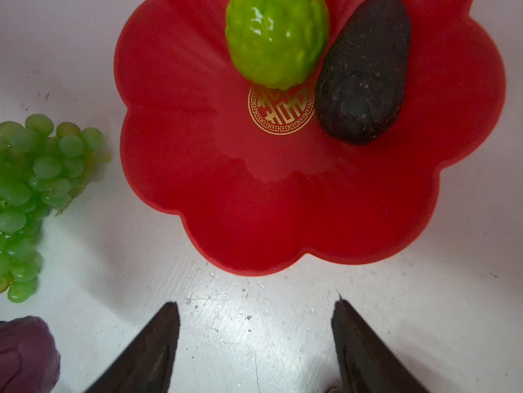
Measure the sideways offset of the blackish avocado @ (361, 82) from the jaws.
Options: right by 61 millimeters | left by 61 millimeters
right by 61 millimeters
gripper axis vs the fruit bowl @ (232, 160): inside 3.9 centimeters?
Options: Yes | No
Yes
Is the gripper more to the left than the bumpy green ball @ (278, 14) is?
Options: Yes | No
Yes
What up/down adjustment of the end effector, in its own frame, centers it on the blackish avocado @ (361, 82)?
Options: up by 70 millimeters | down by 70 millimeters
up by 70 millimeters
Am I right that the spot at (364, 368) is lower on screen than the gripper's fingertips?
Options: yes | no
yes
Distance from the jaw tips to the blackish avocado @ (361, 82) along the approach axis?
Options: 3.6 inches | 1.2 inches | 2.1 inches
3.6 inches
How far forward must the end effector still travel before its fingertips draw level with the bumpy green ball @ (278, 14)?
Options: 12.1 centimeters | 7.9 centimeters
12.1 centimeters
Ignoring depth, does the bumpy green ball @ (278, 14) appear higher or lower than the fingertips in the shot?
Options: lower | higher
higher
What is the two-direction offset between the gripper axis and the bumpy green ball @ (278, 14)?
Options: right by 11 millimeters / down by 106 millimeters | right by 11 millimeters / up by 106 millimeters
right by 11 millimeters / up by 106 millimeters
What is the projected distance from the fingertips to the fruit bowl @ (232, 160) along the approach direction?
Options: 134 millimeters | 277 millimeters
134 millimeters
